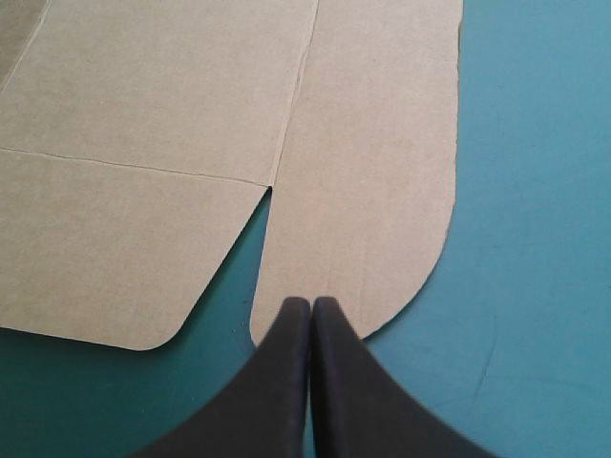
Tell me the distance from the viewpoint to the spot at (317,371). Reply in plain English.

Maybe 0.096m.

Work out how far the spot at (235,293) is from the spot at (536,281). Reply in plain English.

~0.146m

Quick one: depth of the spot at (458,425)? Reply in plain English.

Maybe 0.204m.

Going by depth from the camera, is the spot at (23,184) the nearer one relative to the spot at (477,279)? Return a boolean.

False

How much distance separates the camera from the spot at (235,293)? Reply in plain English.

Estimated at 0.237m.

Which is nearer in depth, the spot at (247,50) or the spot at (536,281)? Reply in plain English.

Going with the spot at (536,281).

